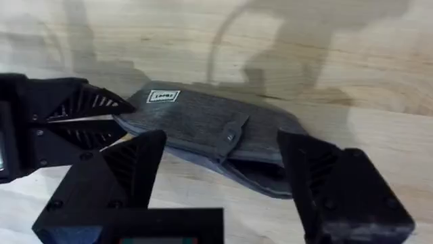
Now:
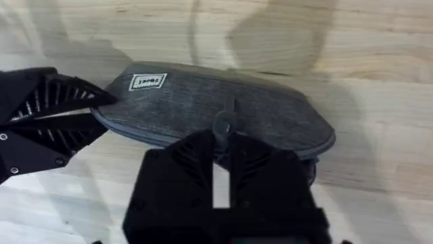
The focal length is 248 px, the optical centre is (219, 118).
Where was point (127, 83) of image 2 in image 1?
[145, 97]
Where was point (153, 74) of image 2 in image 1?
[168, 91]
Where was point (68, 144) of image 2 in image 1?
[91, 143]
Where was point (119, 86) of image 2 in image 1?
[138, 99]
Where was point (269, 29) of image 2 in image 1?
[267, 60]
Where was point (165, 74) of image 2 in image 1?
[178, 91]
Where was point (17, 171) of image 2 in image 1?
[45, 163]
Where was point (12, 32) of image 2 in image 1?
[48, 51]
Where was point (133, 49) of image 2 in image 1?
[152, 71]
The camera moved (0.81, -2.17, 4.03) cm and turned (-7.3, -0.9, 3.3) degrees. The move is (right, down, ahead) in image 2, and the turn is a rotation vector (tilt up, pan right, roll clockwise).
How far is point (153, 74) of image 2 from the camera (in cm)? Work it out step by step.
Same point in image 1: (168, 91)
Lens distortion: small
With the camera's turn undone = (168, 91) rotated by (7.3, 0.9, -3.3) degrees = (169, 62)
Disparity in x = 169 - 153 = 16 px
Pixels from centre = 169 - 219 = -50 px
Depth = (focal length × move right - pixels from centre × move ahead) / disparity = (248 × 0.81 - (-50) × 4.03) / 16 = (200.88 - (-201.5)) / 16 = 402.38 / 16 = 25.1 cm
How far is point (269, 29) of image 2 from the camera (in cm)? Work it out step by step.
Same point in image 1: (267, 60)
Lens distortion: small
With the camera's turn undone = (267, 60) rotated by (7.3, 0.9, -3.3) degrees = (269, 22)
Disparity in y = 22 - 29 = -7 px, too small to triangulate
Estimated depth ≈ 24.3 cm
